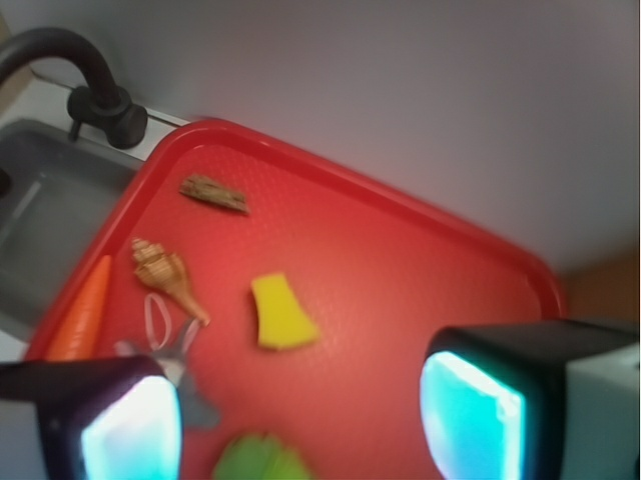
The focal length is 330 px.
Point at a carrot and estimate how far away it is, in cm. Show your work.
Pixel: (83, 315)
Edge pixels: (71, 304), (101, 320)
Size in the image = √((101 - 71)² + (320 - 304)²) = 34 px
Actual size ≈ 2.5 cm
Distance = focal length · actual size / size in the image = 330 · 2.5 / 34 = 24.3 cm
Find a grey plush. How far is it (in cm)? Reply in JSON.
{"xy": [191, 391], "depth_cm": 22.0}
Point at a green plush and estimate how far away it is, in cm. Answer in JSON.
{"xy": [258, 461], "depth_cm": 20.4}
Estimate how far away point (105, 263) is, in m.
0.249
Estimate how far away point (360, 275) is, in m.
0.285
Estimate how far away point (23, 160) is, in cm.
29.1
